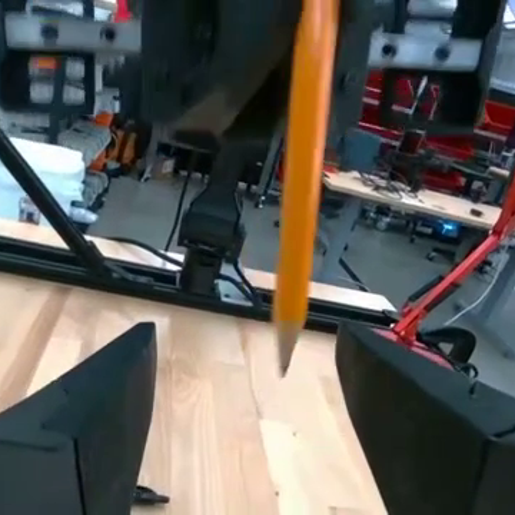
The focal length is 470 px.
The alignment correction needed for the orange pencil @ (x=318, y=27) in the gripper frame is 0.5 inches to the right and 2.6 inches up.
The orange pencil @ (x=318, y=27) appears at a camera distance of 3.6 inches.
